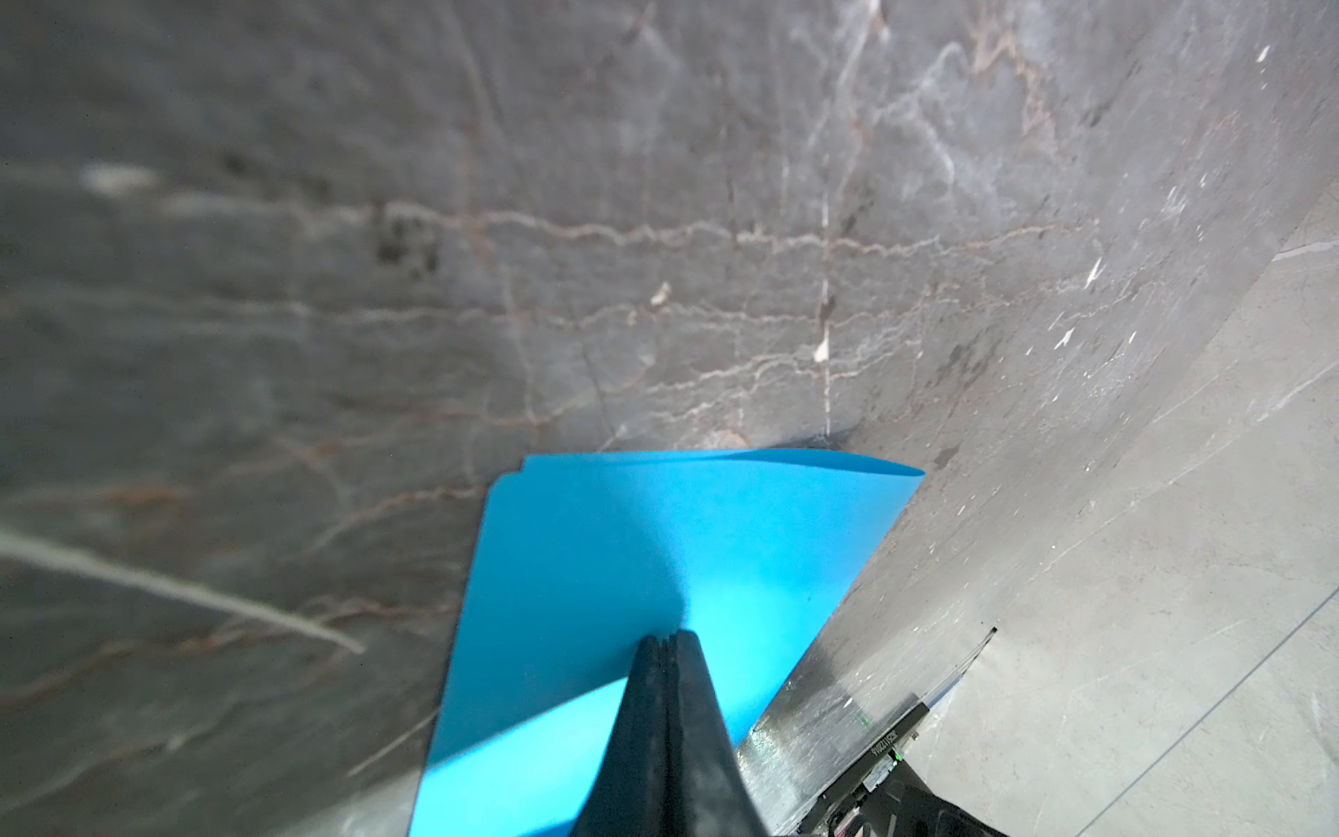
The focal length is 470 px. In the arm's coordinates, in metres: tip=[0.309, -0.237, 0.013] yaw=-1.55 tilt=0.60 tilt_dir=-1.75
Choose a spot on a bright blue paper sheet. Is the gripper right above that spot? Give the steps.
Bright blue paper sheet: at (722, 545)
Spot straight below the gripper: (652, 649)
Gap right in the image ≈ 0.014 m
Gap up in the image ≈ 0.025 m
Image right, in the arm's axes = (cos(yaw), sin(yaw)) = (cos(-1.55), sin(-1.55)) = (0.021, -1.000)
Image up, in the arm's axes = (-sin(yaw), cos(yaw)) = (1.000, 0.021)
Move = gap right * image right + gap up * image up = 0.014 * (0.021, -1.000) + 0.025 * (1.000, 0.021) = (0.025, -0.013) m
Goal = tip + move = (0.309, -0.237) + (0.025, -0.013) = (0.334, -0.250) m
Distance to move = sqrt(0.025^2 + (-0.013)^2) = 0.028 m
Lined up (within 0.02 m)? 0.028 >= 0.02, so no
